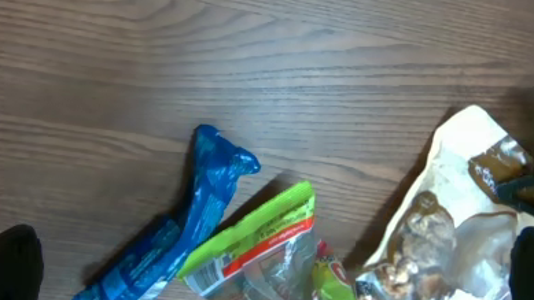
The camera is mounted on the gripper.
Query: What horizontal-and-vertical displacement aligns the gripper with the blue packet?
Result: 0.114 m to the left, 0.215 m down
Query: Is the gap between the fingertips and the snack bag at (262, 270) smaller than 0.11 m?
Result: No
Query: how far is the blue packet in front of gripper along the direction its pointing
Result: 0.168 m
